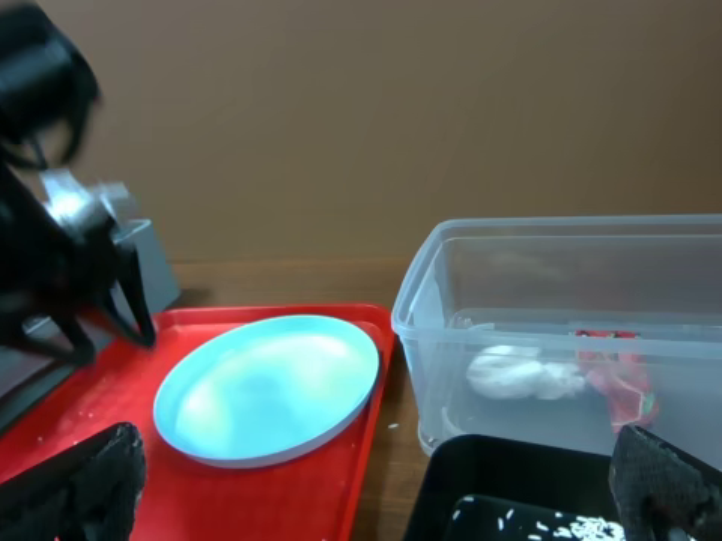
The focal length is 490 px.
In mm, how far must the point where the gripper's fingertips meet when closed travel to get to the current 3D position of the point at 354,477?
238

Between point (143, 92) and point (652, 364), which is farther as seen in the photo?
point (143, 92)

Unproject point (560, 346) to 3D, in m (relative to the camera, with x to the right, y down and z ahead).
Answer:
(0.105, 0.040, 0.253)

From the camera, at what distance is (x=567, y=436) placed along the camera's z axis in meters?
0.283

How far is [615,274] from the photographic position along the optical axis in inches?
15.49

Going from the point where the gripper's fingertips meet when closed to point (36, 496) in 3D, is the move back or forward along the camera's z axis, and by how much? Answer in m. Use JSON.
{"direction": "back", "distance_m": 0.027}

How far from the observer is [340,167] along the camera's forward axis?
0.598 meters

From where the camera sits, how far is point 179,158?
64.9 cm

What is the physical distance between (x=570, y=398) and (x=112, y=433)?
249 millimetres

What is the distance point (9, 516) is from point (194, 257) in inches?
26.94

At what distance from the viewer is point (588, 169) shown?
20.68 inches

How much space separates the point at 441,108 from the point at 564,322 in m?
0.267

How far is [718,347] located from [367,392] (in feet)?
0.734

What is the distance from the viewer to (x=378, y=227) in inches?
24.45

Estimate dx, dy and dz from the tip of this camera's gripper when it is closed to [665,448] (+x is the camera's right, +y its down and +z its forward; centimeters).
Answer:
(4.7, -0.5, -1.7)

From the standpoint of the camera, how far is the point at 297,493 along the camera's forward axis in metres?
0.315

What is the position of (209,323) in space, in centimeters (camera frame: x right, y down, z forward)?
(-16.4, 5.8, 53.7)

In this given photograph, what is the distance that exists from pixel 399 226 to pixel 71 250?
1.288 ft

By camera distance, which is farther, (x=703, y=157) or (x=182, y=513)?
(x=703, y=157)

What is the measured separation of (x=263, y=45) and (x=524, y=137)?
31.0 centimetres

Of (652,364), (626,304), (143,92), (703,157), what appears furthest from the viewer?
(143,92)

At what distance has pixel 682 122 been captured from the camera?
1.582ft

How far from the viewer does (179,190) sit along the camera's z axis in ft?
2.201

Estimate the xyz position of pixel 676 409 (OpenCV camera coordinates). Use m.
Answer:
(0.168, 0.074, 0.253)

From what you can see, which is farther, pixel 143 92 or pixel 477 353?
pixel 143 92

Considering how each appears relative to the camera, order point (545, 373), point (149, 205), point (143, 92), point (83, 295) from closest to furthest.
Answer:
point (545, 373), point (83, 295), point (143, 92), point (149, 205)

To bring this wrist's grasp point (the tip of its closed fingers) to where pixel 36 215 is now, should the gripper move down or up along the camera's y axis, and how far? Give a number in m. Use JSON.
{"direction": "up", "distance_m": 0.065}
